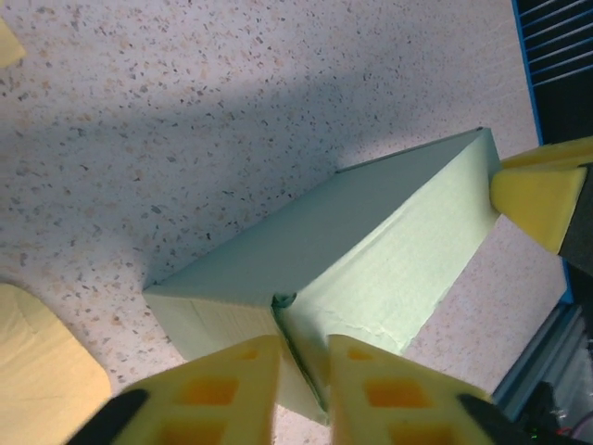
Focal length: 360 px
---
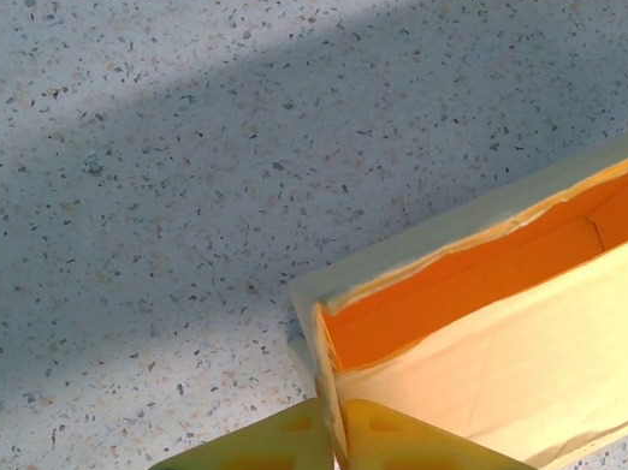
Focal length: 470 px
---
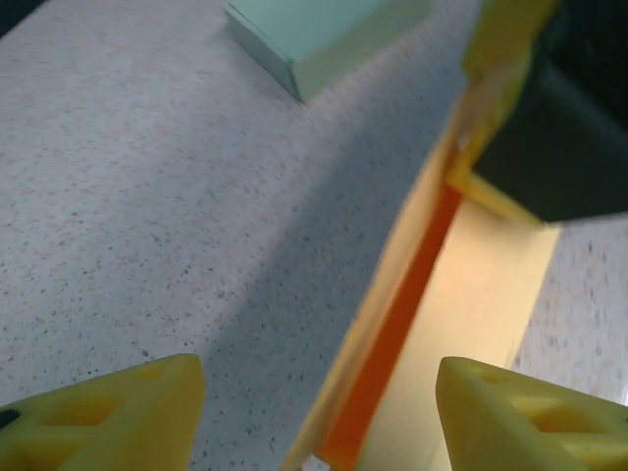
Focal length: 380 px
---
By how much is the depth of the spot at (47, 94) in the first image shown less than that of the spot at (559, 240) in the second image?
1.2 in
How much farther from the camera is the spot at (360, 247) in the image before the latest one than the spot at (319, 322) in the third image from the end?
4.1 in
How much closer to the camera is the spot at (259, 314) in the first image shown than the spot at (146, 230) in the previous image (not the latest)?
3.8 in
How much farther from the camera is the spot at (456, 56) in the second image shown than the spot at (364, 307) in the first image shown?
4.3 in
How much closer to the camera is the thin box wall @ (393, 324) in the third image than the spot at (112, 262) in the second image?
1.6 in
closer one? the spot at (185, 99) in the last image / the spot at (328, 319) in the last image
The spot at (328, 319) in the last image
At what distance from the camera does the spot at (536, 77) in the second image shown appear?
8.5 in
